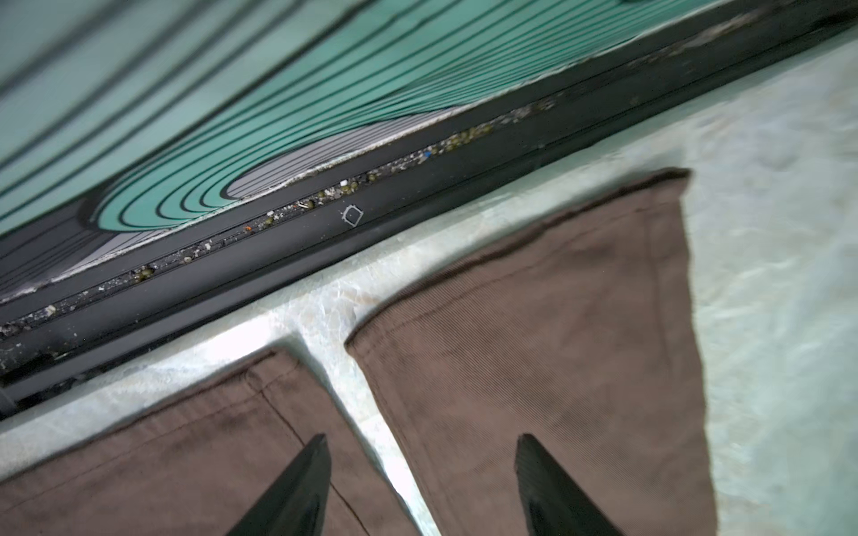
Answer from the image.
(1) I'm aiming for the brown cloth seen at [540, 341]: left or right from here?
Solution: right
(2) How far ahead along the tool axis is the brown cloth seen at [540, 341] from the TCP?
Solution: 95 mm
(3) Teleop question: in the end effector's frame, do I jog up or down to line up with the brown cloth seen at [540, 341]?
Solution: down
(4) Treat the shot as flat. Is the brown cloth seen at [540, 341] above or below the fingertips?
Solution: above
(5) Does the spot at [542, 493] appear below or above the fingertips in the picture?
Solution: below
